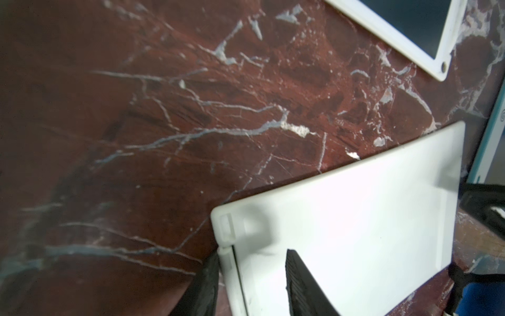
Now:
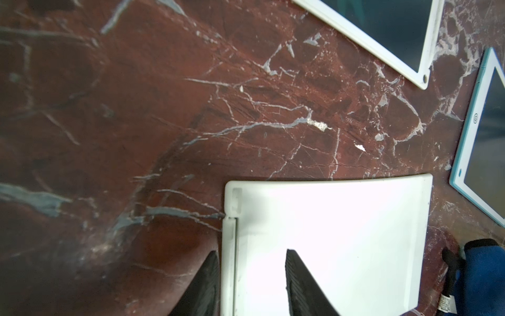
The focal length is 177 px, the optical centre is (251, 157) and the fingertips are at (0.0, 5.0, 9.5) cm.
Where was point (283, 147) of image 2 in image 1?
[246, 160]
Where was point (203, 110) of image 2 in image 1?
[123, 116]
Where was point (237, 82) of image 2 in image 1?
[175, 75]
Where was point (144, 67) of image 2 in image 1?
[20, 55]
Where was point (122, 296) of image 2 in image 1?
out of view
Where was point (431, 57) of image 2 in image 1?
[454, 38]
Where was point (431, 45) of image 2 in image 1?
[455, 23]
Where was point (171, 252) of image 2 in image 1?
[89, 299]
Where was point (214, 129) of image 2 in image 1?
[143, 140]
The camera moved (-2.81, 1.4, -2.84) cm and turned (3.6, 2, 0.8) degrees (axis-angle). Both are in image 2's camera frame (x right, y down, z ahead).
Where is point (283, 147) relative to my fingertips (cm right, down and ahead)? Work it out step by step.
Match in image 1: (246, 160)
Lens distortion: small
Corrected for the turn = (246, 160) rotated by (-3.6, -2, -0.8) degrees = (240, 171)
Disparity in x = 240 − 283 = -43 px
Pixels from centre = 240 − 251 = -11 px
Depth = (focal length × move right − pixels from centre × move ahead) / disparity = (177 × (-2.81) − (-11) × (-2.84)) / (-43) = (-497.37 − 31.24) / (-43) = -528.61 / (-43) = 12.3 cm
Right of the camera = (x − centre x) × depth / focal length = (283 − 251) × 12.3 / 177 = 2.2 cm
Down from the camera = (y − centre y) × depth / focal length = (147 − 157) × 12.3 / 177 = -0.7 cm
From the fingertips = (right, down, depth) − fingertips = (2.2, -0.7, 12.3) − (0.0, 5.0, 9.5) = (2.2, -5.7, 2.8) cm
If I closed now, would that point be between the fingertips? no
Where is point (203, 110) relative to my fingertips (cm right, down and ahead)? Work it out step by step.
Match in image 1: (123, 116)
Lens distortion: small
Corrected for the turn = (123, 116) rotated by (-3.6, -2, -0.8) degrees = (115, 128)
Disparity in x = 115 − 203 = -88 px
Pixels from centre = 115 − 251 = -136 px
Depth = (focal length × move right − pixels from centre × move ahead) / disparity = (177 × (-2.81) − (-136) × (-2.84)) / (-88) = (-497.37 − 386.24) / (-88) = -883.61 / (-88) = 10.0 cm
Right of the camera ≈ -2.7 cm
Down from the camera ≈ -2.4 cm
From the fingertips = (right, down, depth) − fingertips = (-2.7, -2.4, 10.0) − (0.0, 5.0, 9.5) = (-2.7, -7.4, 0.5) cm
If I closed now, would that point be between the fingertips? no
